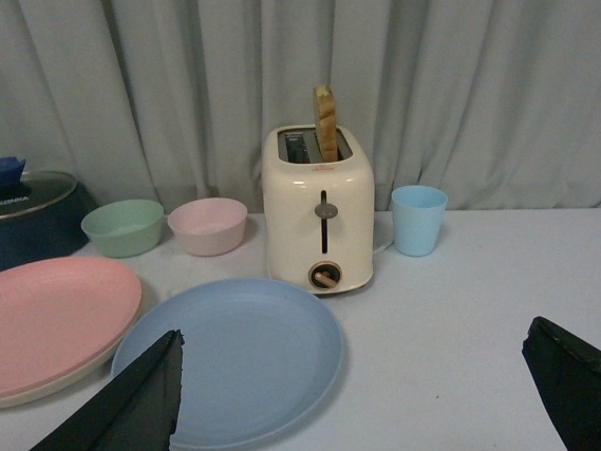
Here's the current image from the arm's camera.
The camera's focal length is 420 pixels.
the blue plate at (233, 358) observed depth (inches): 17
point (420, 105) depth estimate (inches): 24
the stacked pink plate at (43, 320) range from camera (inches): 19
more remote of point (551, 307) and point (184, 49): point (184, 49)
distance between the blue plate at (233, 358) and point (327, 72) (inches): 16
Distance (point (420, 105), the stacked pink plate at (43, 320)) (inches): 22
